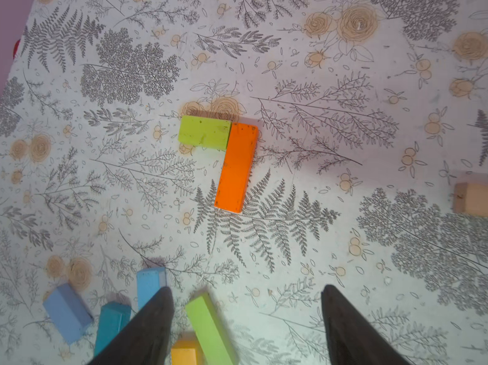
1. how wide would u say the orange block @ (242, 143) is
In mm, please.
30
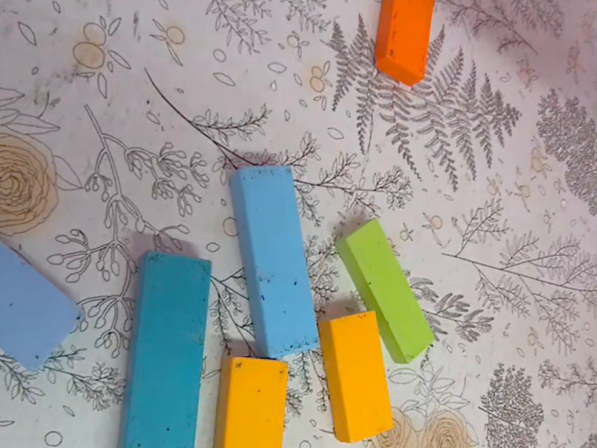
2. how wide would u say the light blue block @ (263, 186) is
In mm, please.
30
